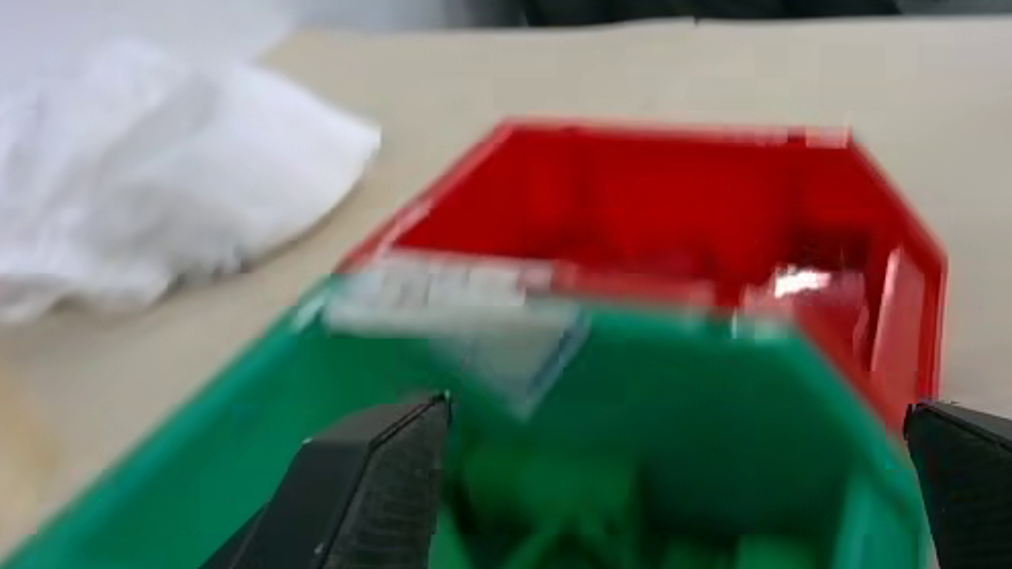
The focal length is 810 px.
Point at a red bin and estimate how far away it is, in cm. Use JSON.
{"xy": [784, 223], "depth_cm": 31.5}
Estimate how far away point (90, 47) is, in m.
0.552
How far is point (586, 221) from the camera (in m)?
0.346
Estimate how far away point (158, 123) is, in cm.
43.8
